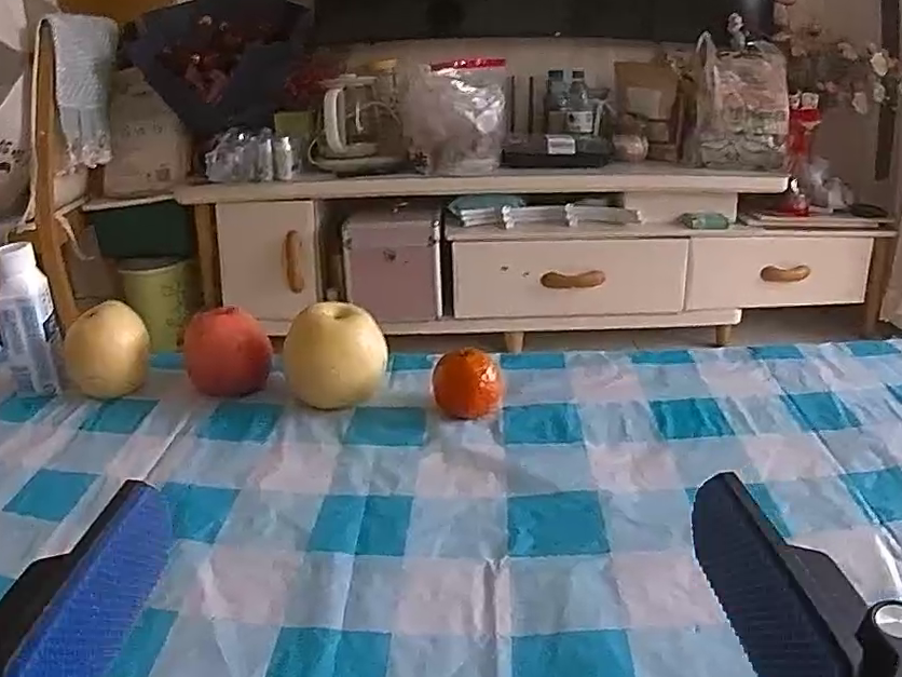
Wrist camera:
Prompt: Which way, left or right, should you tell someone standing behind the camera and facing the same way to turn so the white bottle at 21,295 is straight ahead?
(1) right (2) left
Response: 2

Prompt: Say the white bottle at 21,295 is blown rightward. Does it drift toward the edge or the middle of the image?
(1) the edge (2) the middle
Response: 2

